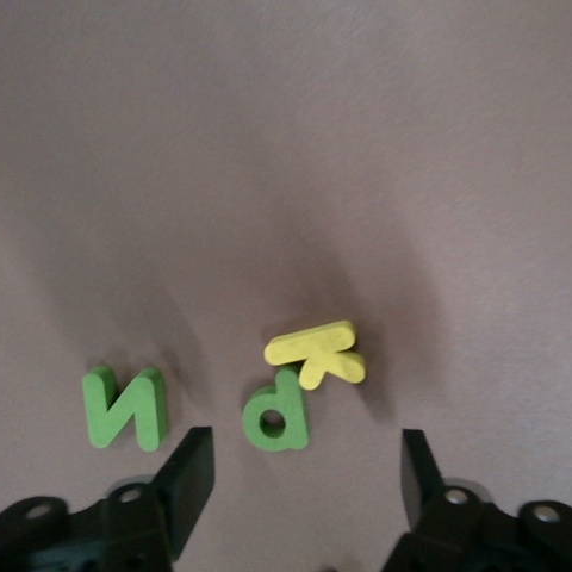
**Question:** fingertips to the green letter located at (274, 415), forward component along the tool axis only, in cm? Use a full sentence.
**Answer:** Only counting the approach direction, the green letter located at (274, 415) is forward of the fingertip plane by 1.6 cm.

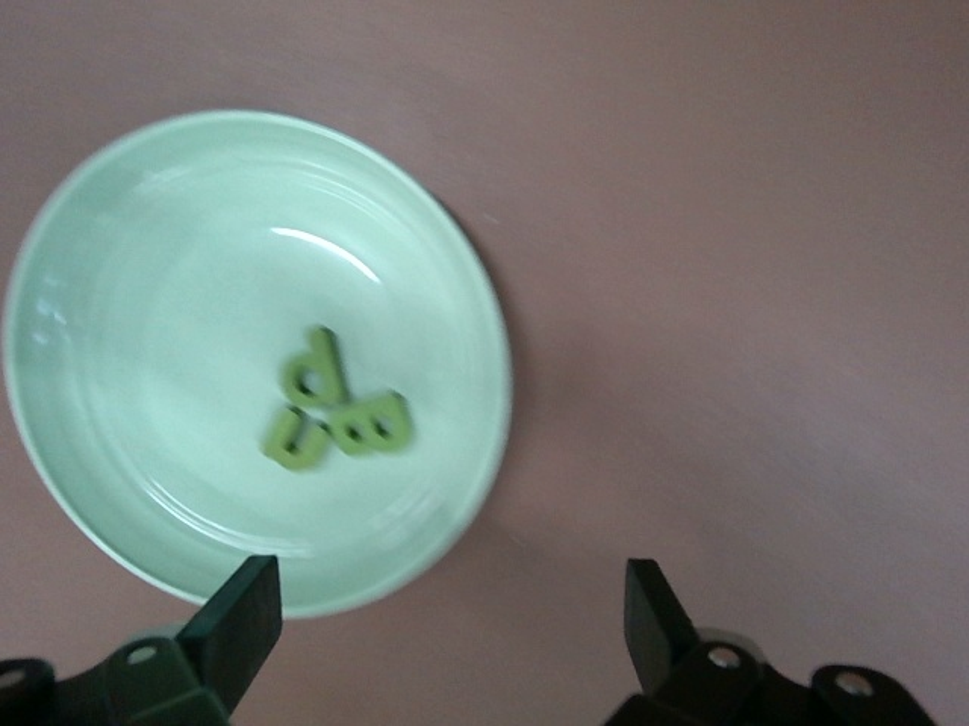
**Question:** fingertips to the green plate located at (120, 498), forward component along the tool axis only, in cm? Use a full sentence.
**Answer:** Only counting the approach direction, the green plate located at (120, 498) is forward of the fingertip plane by 8.7 cm.

